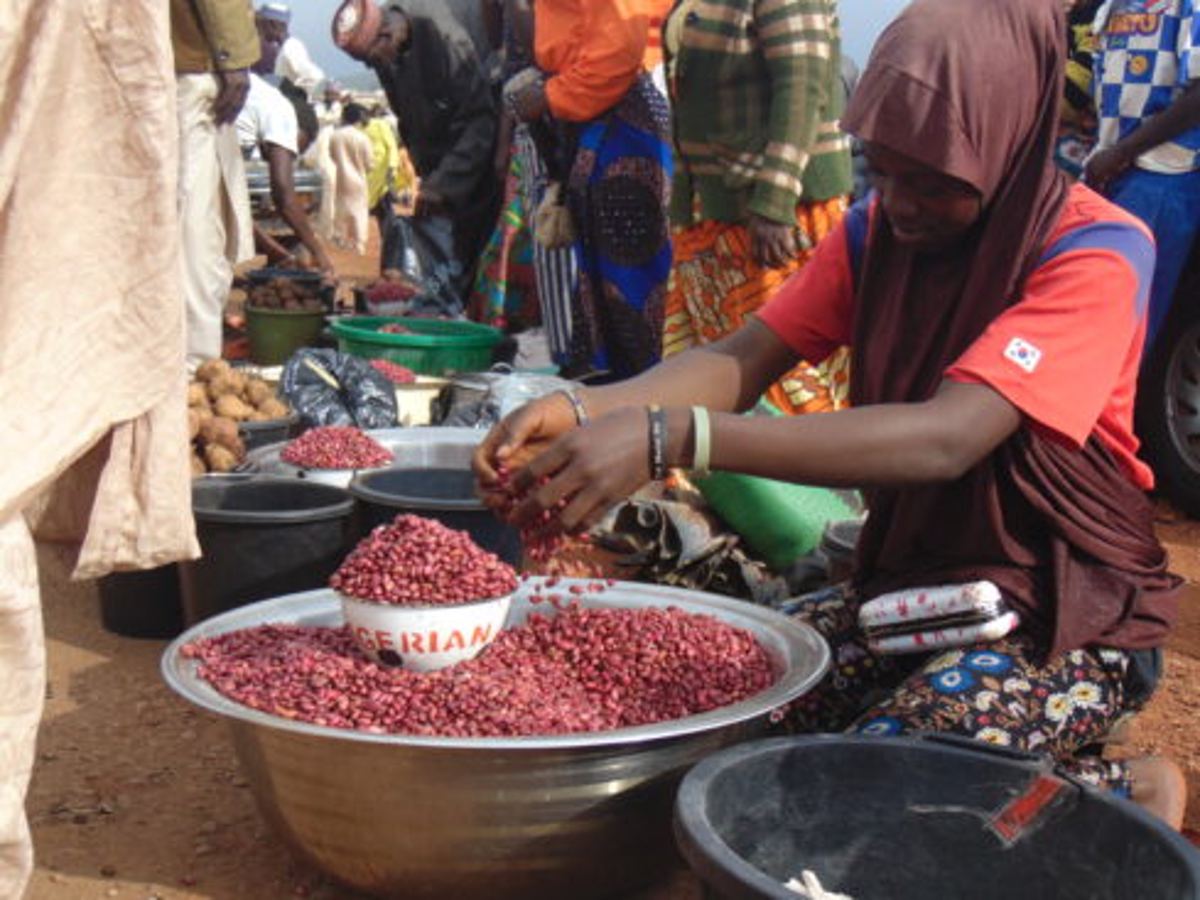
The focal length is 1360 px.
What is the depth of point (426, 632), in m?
2.479
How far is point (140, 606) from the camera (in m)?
3.941
